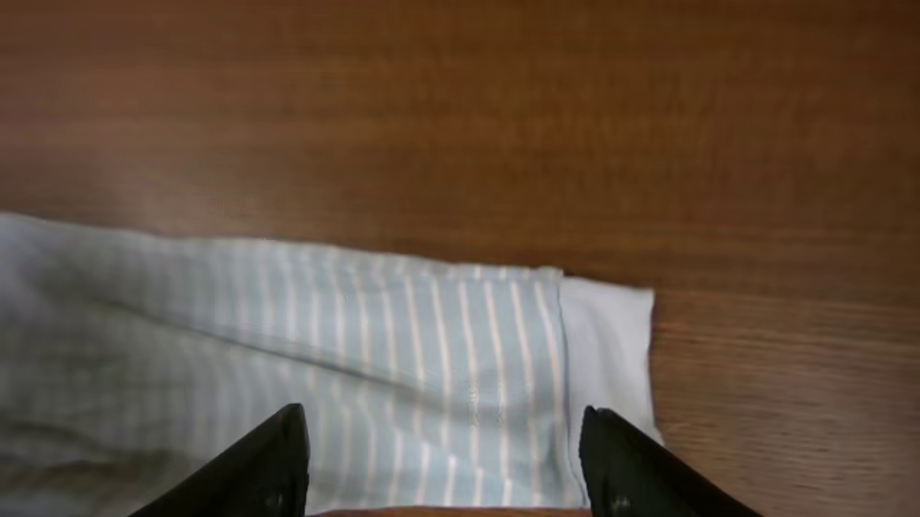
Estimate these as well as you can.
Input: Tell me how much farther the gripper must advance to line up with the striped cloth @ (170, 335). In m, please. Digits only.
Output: 0.080
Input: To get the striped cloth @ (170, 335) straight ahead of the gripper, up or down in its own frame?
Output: down
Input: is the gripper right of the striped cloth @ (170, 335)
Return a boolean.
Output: True
